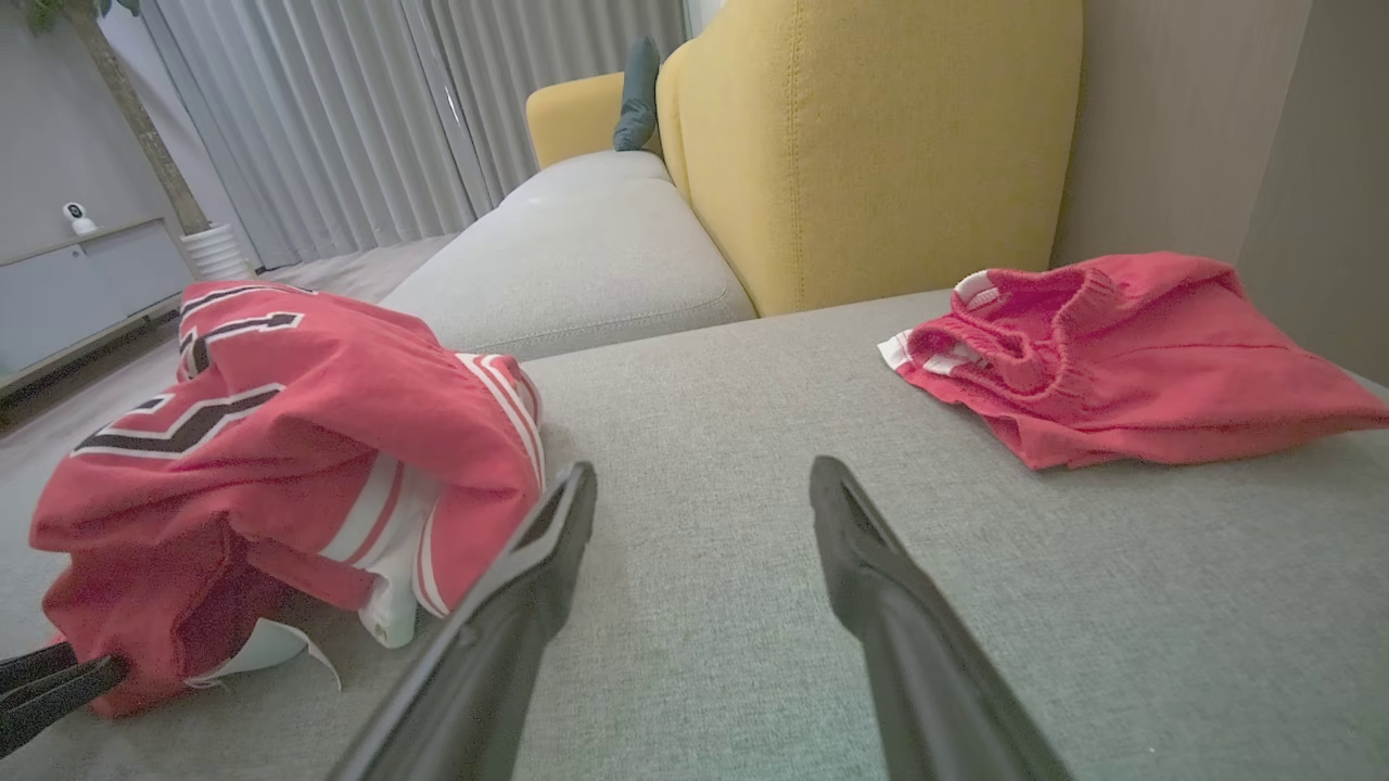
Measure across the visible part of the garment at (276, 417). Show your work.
True size ~ 14.3 cm
Opposite edges: (255, 281), (314, 657)
Size in pixels = sqrt((314 - 255)**2 + (657 - 281)**2) = 381 px
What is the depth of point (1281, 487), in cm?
20.6
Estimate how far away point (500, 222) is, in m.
1.176
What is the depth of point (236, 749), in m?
0.178
